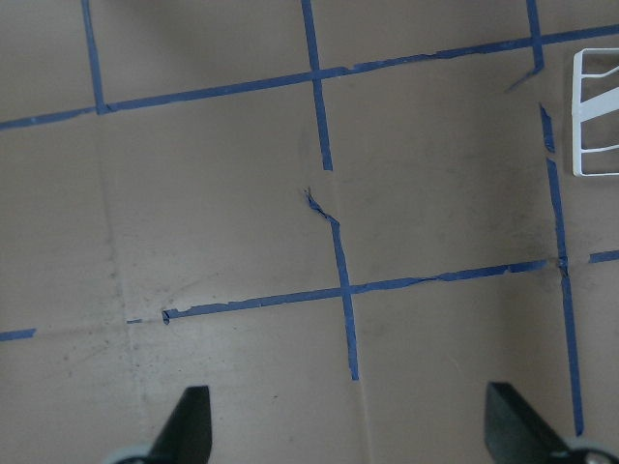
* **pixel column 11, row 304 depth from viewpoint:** 510 millimetres
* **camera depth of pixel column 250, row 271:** 498 millimetres
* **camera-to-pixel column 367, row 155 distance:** 487 millimetres
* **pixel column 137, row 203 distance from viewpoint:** 499 millimetres
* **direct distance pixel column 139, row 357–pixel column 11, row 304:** 161 millimetres
